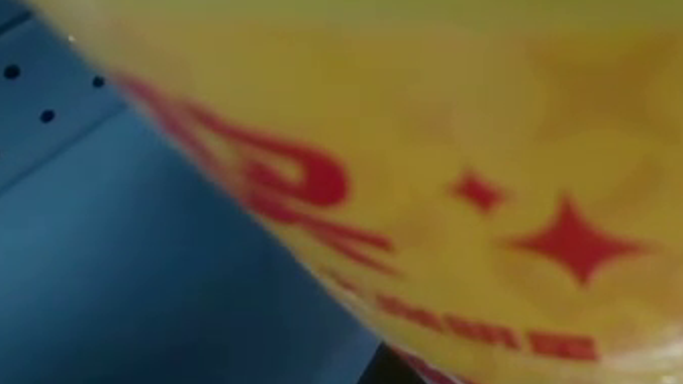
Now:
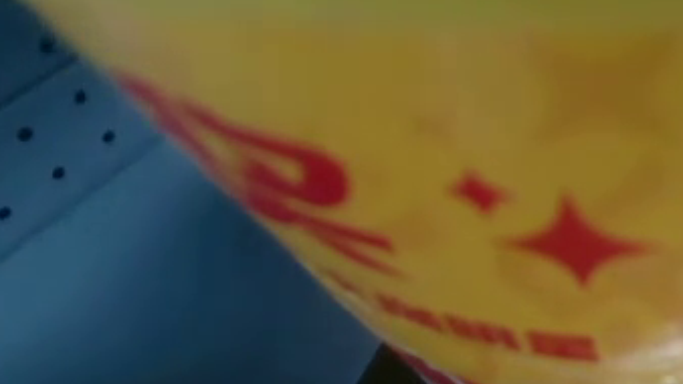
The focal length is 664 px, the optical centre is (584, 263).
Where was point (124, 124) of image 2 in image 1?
hidden
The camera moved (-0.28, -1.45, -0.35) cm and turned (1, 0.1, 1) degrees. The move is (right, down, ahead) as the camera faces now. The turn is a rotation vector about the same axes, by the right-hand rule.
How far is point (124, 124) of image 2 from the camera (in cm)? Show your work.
Match in image 1: hidden, so can't triangulate
Estimated depth ≈ 28.6 cm
